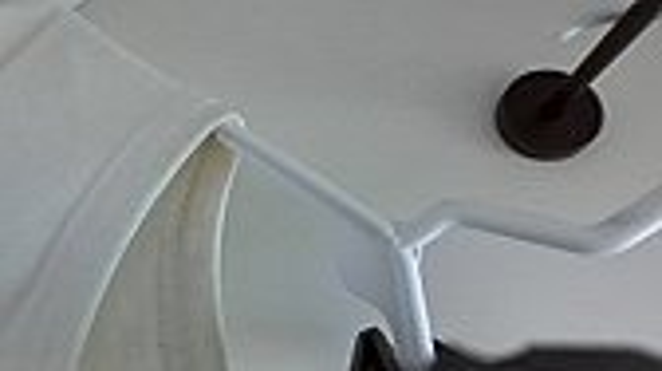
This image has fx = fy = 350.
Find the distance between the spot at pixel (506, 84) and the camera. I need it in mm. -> 207 mm.
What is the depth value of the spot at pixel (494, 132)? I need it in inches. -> 7.9 in.
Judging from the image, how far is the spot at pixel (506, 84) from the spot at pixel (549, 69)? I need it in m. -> 0.028 m.
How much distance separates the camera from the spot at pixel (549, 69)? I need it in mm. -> 207 mm.
